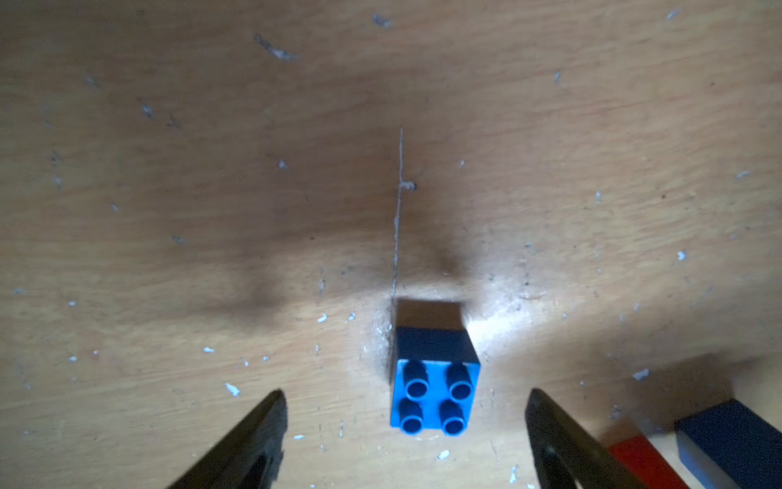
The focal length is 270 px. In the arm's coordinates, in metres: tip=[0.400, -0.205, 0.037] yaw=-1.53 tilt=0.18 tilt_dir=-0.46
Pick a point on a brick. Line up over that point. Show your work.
Brick: pixel (435, 397)
Going straight down, the gripper lands at: (394, 384)
Offset right in the picture ~ 0.015 m
Offset up in the picture ~ -0.006 m
Picture right, in the arm's axes = (cos(yaw), sin(yaw)) = (cos(-1.53), sin(-1.53)) = (0.041, -0.999)
Picture up, in the arm's axes = (-sin(yaw), cos(yaw)) = (0.999, 0.041)
Move = offset right * picture right + offset up * picture up = 0.015 * (0.041, -0.999) + (-0.006) * (0.999, 0.041) = (-0.005, -0.015) m
Goal = tip + move = (0.400, -0.205) + (-0.005, -0.015) = (0.395, -0.220) m
Length of the move = sqrt((-0.005)**2 + (-0.015)**2) = 0.016 m
Lined up to begin with (within 0.02 m)? 0.016 < 0.02, so yes
